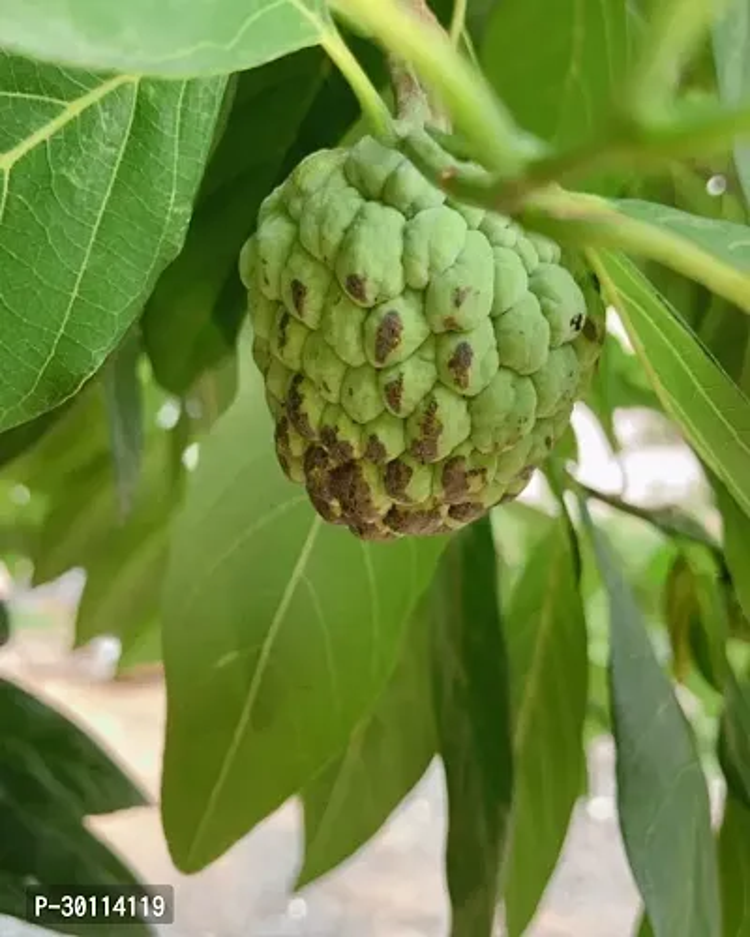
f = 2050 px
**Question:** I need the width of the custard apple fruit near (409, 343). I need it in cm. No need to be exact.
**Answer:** around 8 centimeters

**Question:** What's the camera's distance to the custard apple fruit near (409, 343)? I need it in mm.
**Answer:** around 384 millimeters

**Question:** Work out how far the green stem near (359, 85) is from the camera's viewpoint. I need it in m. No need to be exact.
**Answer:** around 0.39 meters

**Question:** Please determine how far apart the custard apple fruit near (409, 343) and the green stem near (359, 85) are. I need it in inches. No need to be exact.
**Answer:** around 2 inches

